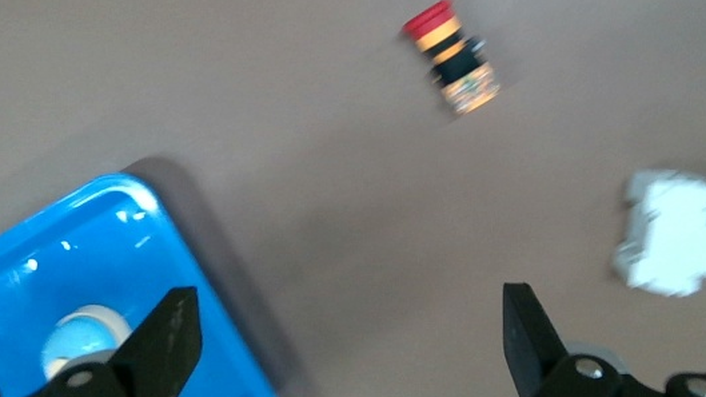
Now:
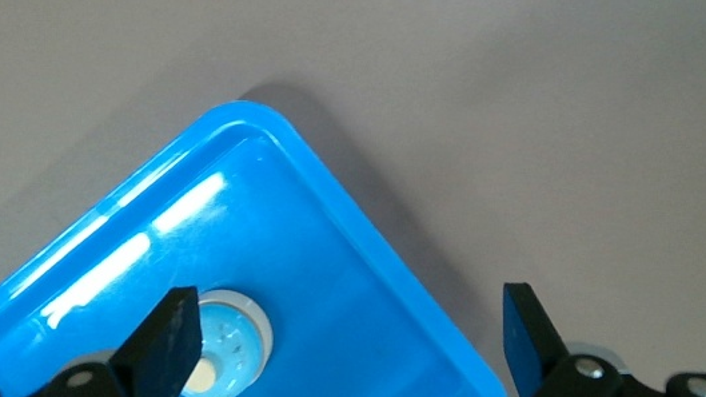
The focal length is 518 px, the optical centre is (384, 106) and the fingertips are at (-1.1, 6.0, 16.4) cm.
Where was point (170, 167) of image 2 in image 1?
[58, 217]
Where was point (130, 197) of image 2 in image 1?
[21, 236]
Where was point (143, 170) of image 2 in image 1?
[36, 216]
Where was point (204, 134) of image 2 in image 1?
[92, 192]
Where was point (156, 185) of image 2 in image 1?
[44, 229]
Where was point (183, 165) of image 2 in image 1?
[68, 216]
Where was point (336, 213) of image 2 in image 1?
[178, 268]
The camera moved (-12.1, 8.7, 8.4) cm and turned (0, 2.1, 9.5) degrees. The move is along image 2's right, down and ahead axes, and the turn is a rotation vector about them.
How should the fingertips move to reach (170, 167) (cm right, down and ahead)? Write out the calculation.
Match in image 1: (58, 217)
Lens distortion: small
Corrected for the turn = (58, 217) rotated by (0, -2.1, -9.5) degrees = (55, 275)
Disparity in x = 55 - 170 = -115 px
Pixels from centre = 55 - 384 = -329 px
Depth = (focal length × move right - pixels from centre × move ahead) / disparity = (518 × (-12.1) - (-329) × 8.4) / (-115) = (-6267.8 - (-2763.6)) / (-115) = -3504.2 / (-115) = 30.5 cm
Right of the camera = (x - centre x) × depth / focal length = (170 - 384) × 30.5 / 518 = -12.6 cm
Down from the camera = (y - centre y) × depth / focal length = (167 - 106) × 30.5 / 518 = 3.6 cm
Offset = (right, down, depth) - fingertips = (-12.6, 3.6, 30.5) - (-1.1, 6.0, 16.4) = (-11.5, -2.4, 14.1) cm
Between the fingers? no
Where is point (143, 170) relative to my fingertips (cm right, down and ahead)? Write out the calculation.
Match in image 1: (36, 216)
Lens distortion: small
Corrected for the turn = (36, 216) rotated by (0, -2.1, -9.5) degrees = (32, 278)
Disparity in x = 32 - 143 = -111 px
Pixels from centre = 32 - 384 = -352 px
Depth = (focal length × move right - pixels from centre × move ahead) / disparity = (518 × (-12.1) - (-352) × 8.4) / (-111) = (-6267.8 - (-2956.8)) / (-111) = -3311 / (-111) = 29.8 cm
Right of the camera = (x - centre x) × depth / focal length = (143 - 384) × 29.8 / 518 = -13.9 cm
Down from the camera = (y - centre y) × depth / focal length = (170 - 106) × 29.8 / 518 = 3.7 cm
Offset = (right, down, depth) - fingertips = (-13.9, 3.7, 29.8) - (-1.1, 6.0, 16.4) = (-12.8, -2.3, 13.4) cm
Between the fingers? no
